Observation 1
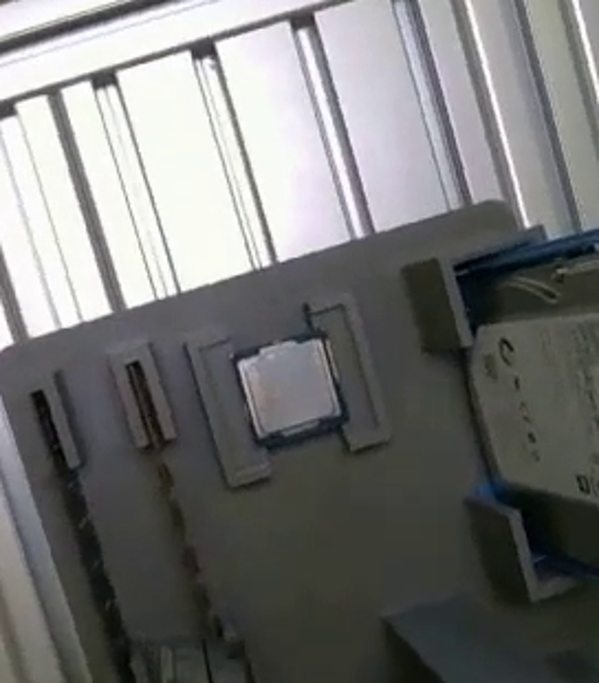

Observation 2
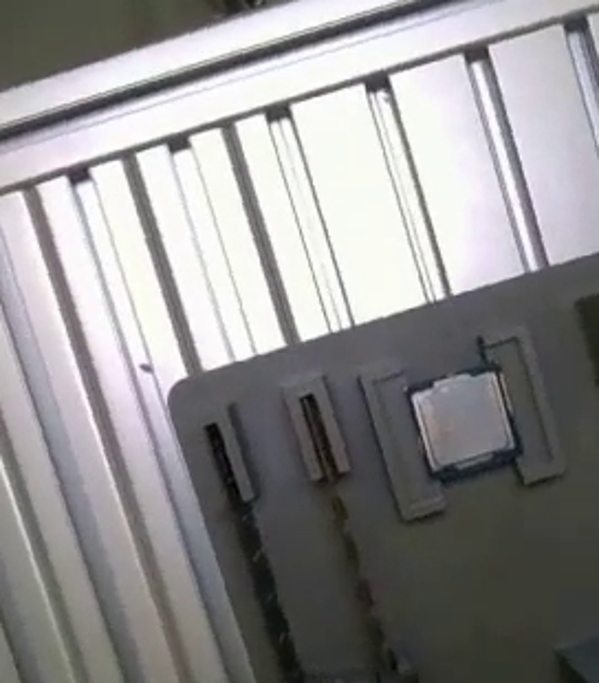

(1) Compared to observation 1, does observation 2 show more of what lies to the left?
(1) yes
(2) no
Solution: 1
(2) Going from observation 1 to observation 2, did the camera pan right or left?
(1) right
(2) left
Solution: 2
